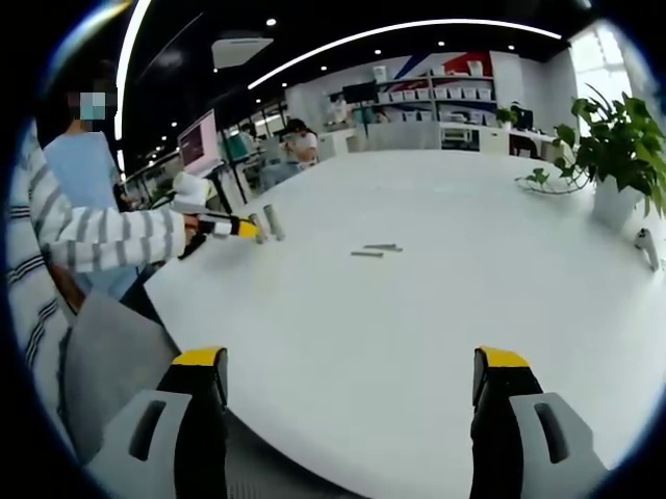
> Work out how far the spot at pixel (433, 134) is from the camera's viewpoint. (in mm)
Roughly 936 mm from the viewpoint.
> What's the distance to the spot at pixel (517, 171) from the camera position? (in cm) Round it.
The spot at pixel (517, 171) sits about 57 cm away.
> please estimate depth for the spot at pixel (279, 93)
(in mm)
Its depth is about 4557 mm.
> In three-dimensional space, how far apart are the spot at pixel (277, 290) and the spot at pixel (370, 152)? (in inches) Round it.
roughly 39 in
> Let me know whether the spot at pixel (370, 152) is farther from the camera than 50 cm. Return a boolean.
True
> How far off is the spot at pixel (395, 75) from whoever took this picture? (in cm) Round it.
I'd estimate 384 cm.
